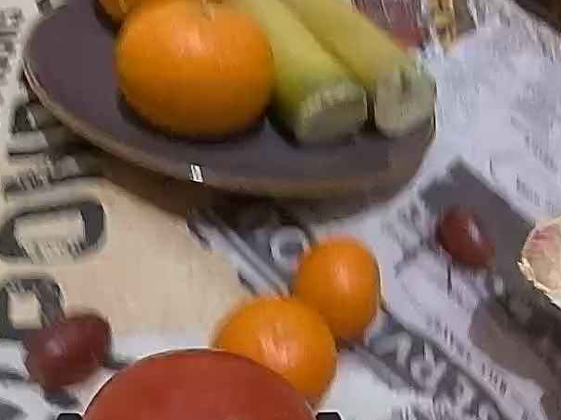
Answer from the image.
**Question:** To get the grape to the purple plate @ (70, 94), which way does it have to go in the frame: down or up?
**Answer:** up

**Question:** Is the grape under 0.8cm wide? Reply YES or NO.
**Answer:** NO

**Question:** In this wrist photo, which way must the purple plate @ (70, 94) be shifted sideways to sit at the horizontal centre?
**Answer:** right

